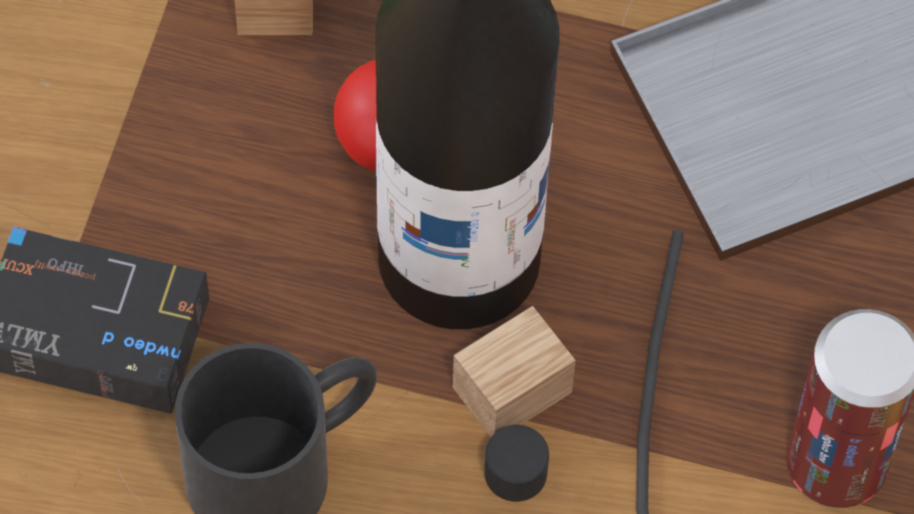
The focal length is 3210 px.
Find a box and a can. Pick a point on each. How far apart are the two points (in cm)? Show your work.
Box: at (98, 319), depth ≈ 167.7 cm
Can: at (852, 408), depth ≈ 155.9 cm
Difference across the image ≈ 38.2 cm
Depth difference = 167.7 - 155.9 = 11.8 cm
Total distance = sqrt(difference across the image^2 + depth difference^2) = sqrt(38.2^2 + 11.8^2) = 40.0 cm
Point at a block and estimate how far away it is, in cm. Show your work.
Position in the image: (513, 372)
Opposite edges: (465, 403), (561, 343)
Apparent size = sqrt((561 - 465)^2 + (403 - 343)^2) = 113 px
Physical size ≈ 6.1 cm
Depth = focal length * physical size / apparent size = 3210 * 6.1 / 113 = 173.3 cm
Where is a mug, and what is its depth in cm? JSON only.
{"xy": [261, 429], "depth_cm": 168.1}
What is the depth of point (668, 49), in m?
1.79
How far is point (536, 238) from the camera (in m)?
1.67
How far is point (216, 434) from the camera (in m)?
1.68
